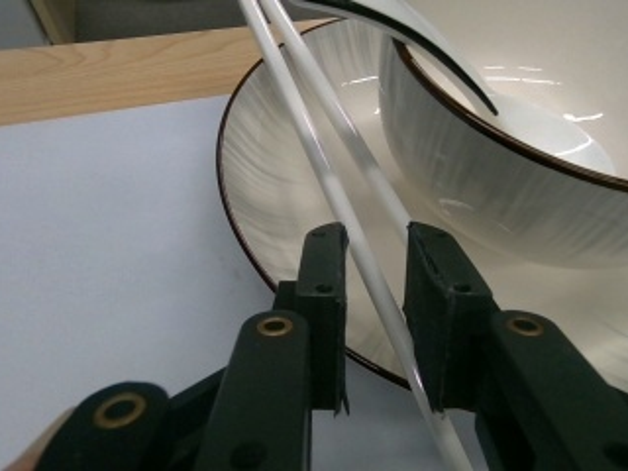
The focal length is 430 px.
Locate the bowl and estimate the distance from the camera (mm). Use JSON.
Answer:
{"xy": [542, 187], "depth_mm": 85}

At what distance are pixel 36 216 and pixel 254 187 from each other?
0.08 meters

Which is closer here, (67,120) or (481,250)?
(481,250)

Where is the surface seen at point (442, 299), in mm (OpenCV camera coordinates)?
(22, 11, 73)

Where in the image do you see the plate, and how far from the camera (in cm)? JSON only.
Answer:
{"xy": [260, 177], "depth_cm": 14.4}

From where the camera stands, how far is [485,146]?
3.37 inches

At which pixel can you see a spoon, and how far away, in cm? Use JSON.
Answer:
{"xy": [426, 46], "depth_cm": 9.8}

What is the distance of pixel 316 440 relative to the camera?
0.12m

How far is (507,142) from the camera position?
8.2 centimetres

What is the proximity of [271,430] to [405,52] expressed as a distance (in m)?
0.09

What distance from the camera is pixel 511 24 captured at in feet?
0.47

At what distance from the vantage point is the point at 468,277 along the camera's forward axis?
2.99 inches

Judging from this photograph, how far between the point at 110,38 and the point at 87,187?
1.34 metres

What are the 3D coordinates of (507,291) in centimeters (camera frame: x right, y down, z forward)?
(6.4, 1.9, 13.8)

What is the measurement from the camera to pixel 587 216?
0.284 ft

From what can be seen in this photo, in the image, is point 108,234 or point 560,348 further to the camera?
point 108,234

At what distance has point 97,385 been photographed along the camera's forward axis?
0.399ft

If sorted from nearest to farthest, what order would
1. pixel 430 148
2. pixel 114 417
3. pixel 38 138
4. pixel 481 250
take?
pixel 114 417
pixel 430 148
pixel 481 250
pixel 38 138

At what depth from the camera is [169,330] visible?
13.2 centimetres

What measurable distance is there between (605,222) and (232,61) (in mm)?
219

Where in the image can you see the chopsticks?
[348, 210]
